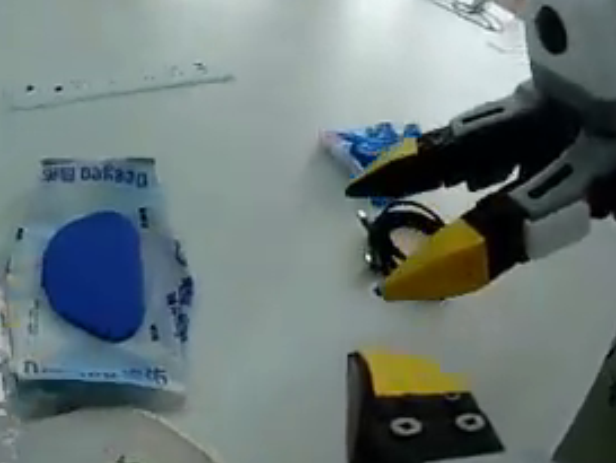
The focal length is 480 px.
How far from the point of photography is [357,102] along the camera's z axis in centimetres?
64.9

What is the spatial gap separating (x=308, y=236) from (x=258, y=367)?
0.144 m

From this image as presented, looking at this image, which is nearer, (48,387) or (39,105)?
(48,387)

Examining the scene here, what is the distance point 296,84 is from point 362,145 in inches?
7.33

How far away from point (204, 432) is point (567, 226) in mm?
232

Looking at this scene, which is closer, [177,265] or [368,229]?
[177,265]

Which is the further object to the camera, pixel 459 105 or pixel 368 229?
pixel 459 105

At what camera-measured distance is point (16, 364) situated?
0.769 feet

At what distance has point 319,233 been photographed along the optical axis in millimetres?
439

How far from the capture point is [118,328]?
294 millimetres

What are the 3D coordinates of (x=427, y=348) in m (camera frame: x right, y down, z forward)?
(0.105, 0.099, 0.387)

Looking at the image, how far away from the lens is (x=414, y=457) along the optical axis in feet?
0.266

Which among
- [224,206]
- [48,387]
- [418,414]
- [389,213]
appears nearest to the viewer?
[418,414]

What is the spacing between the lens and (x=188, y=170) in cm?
43.8

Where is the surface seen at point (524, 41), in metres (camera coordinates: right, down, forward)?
(0.767, -0.570, 1.389)

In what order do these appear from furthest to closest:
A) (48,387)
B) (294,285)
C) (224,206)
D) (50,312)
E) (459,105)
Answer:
(459,105) > (224,206) > (294,285) > (50,312) > (48,387)

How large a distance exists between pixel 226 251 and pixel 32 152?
8.11 inches

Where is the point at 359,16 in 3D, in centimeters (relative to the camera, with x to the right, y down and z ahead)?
(13.3, -45.0, 95.6)

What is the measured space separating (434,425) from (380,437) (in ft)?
0.037

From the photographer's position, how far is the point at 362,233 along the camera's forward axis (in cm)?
45.9

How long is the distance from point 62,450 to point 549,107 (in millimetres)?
330

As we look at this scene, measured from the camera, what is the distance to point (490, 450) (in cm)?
8.0

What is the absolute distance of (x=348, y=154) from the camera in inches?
19.57
